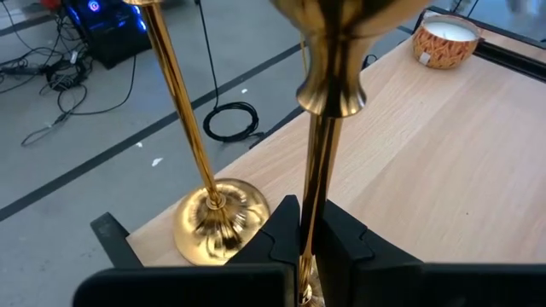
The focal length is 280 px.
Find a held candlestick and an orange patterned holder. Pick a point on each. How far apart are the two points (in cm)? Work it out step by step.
Held candlestick: pixel (328, 77), depth: about 4.9 cm
Orange patterned holder: pixel (446, 42), depth: about 27.9 cm
Offset across the image: about 19.5 cm
Depth offset = 27.9 - 4.9 = 23.0 cm
Distance = sqrt(offset across the image^2 + depth offset^2) = sqrt(19.5^2 + 23.0^2) = 30.2 cm
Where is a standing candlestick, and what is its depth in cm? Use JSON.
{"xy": [213, 217], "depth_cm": 17.6}
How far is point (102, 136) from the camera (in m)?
1.570
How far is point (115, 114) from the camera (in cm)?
167.8
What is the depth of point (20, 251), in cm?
116.9
